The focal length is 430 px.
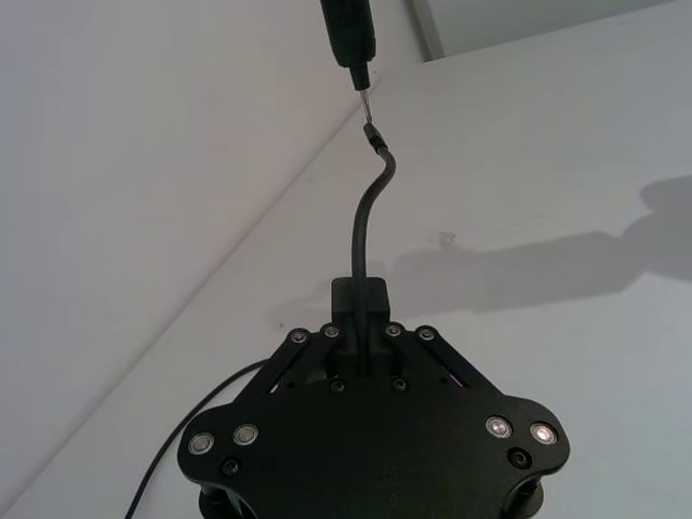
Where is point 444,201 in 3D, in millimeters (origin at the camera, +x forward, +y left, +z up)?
(451, -104, 66)

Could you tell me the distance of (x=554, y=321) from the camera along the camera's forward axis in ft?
0.973

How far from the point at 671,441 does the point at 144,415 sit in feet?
1.398

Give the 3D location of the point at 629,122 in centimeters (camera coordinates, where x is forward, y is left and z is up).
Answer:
(41.0, -27.5, 13.8)

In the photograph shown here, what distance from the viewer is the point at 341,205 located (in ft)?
1.771

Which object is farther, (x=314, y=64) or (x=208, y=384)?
(x=314, y=64)

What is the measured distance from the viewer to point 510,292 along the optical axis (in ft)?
1.085

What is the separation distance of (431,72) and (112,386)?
66.9 cm

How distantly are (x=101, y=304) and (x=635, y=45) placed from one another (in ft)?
2.271

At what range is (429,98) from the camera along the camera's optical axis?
653 mm

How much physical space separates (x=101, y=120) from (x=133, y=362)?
27.7 cm

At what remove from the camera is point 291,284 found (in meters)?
0.466

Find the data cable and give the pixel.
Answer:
[358,222]

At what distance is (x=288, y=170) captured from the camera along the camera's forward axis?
0.663 m

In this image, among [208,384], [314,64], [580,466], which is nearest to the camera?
[580,466]

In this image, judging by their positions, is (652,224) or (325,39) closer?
(652,224)

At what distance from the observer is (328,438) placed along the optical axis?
99mm

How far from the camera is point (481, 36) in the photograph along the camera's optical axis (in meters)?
0.813
